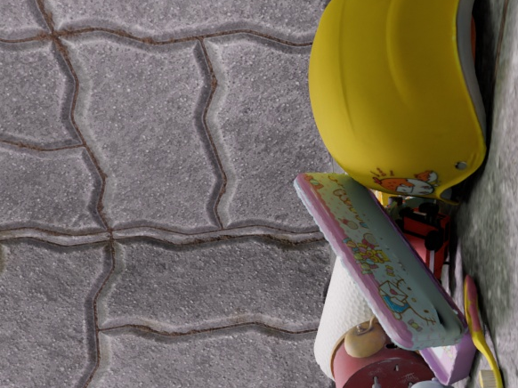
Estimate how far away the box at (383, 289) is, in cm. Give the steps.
Edges: (323, 172), (461, 379)
Actual span ~ 22.4 cm
Span in pixels = sqrt((461 - 323)**2 + (379 - 172)**2) = 249 px
Focal length ~ 820 px
Distance from the camera = focal length * actual span / span in pixels = 820 * 22.4 / 249 = 73.8 cm
